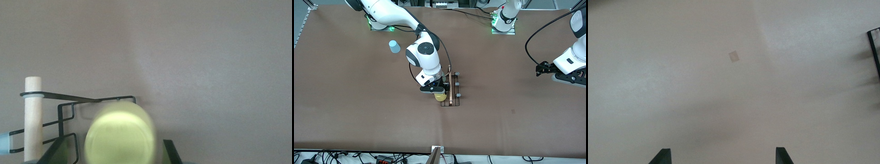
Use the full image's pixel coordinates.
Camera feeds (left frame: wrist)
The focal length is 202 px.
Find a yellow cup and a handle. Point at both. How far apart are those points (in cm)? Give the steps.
Yellow cup: pixel (119, 146), depth ≈ 16.1 cm
Handle: pixel (32, 114), depth ≈ 16.2 cm
Gap across the image ≈ 7.5 cm
Depth gap = 16.2 − 16.1 = 0.1 cm
Total distance = √(gap across the image² + depth gap²) = √(7.5² + 0.1²) = 7.5 cm
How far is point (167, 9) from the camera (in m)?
0.345
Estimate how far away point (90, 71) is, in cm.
34.9
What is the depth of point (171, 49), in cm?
33.2
